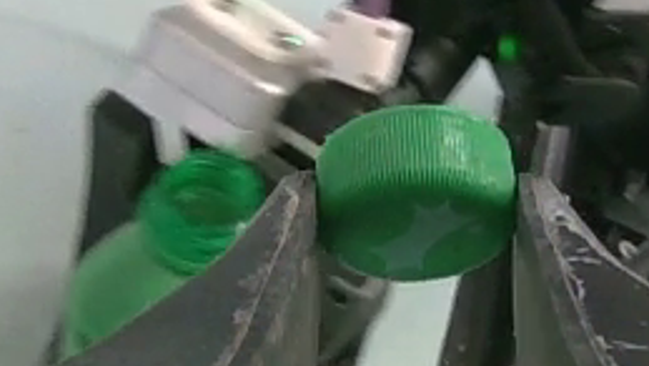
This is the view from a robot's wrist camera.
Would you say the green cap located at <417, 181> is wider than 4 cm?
No.
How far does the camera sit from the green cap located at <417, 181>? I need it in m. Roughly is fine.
0.13 m.
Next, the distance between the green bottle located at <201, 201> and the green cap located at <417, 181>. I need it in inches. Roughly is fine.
5 in.
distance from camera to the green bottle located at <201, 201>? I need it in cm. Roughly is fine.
26 cm.
